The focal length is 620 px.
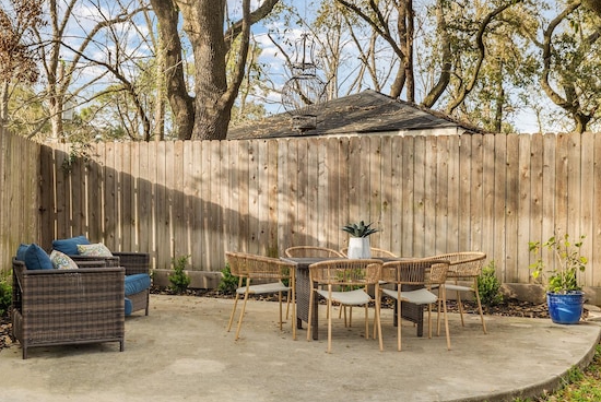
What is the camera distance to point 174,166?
8407 millimetres

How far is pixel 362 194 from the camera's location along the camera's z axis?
25.3ft

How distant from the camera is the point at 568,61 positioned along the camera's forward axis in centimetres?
1592

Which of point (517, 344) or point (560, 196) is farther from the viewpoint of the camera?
point (560, 196)

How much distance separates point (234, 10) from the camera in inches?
476

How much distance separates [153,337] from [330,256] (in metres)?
2.44

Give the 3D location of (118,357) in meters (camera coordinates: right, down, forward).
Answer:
(-1.36, 1.17, 4.63)

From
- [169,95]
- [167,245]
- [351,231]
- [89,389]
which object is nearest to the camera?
[89,389]

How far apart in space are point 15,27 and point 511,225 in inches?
278

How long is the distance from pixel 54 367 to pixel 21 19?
18.8 ft

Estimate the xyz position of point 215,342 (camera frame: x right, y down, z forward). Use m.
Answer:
(-0.71, 1.18, 5.18)

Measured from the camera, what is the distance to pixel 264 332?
18.5ft

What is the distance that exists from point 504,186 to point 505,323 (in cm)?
180

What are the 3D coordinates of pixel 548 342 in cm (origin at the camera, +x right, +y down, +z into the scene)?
(211, 121, 535)

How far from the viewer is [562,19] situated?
15.6 m

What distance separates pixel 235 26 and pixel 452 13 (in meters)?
7.68

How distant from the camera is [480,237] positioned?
7.34 metres

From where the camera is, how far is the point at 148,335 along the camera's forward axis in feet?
17.7

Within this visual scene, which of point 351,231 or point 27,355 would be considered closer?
point 27,355

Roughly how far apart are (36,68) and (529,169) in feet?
21.8

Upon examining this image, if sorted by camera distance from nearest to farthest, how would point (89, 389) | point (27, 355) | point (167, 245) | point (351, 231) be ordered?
point (89, 389)
point (27, 355)
point (351, 231)
point (167, 245)

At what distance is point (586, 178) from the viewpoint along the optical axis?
7.02m

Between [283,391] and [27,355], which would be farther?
[27,355]
